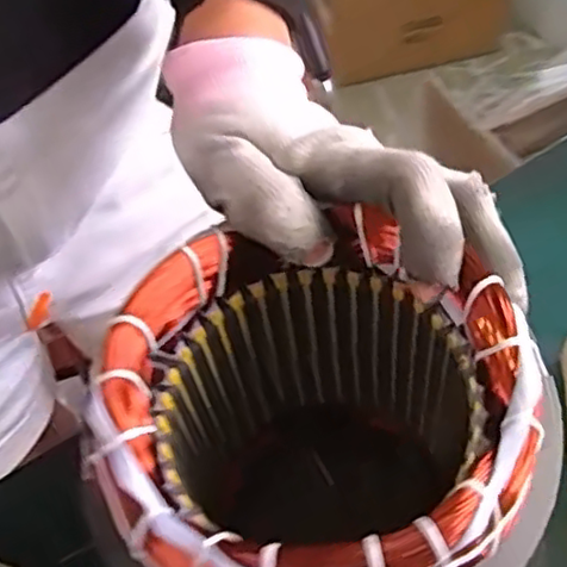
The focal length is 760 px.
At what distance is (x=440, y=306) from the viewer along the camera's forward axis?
267 millimetres

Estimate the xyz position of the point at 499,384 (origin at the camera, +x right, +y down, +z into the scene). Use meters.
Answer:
(0.069, 0.032, 0.238)

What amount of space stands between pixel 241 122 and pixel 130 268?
218 millimetres

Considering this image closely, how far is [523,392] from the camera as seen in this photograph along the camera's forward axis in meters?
0.220

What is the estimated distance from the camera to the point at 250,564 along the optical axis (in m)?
0.198

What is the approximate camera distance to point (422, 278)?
0.236 m

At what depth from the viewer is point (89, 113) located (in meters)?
0.377

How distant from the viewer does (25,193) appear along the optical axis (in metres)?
0.362

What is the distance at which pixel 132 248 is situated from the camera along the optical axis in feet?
1.517

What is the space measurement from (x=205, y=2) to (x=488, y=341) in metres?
0.173

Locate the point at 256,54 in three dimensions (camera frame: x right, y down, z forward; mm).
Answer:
(-10, -90, 294)

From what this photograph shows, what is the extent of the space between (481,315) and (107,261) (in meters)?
0.277

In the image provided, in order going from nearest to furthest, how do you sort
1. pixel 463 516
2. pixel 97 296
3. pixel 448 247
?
pixel 463 516 → pixel 448 247 → pixel 97 296

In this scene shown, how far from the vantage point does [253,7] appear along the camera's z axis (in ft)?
0.983

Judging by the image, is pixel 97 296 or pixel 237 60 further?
pixel 97 296

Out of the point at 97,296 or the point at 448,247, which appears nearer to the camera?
the point at 448,247

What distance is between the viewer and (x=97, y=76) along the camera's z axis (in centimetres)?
37.2

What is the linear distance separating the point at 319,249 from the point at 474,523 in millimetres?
101

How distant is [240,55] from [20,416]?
32.2 centimetres

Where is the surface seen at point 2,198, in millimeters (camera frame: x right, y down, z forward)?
(-127, -39, 358)

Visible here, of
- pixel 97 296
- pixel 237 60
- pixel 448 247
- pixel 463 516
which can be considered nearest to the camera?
pixel 463 516

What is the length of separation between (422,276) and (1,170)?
20.8cm
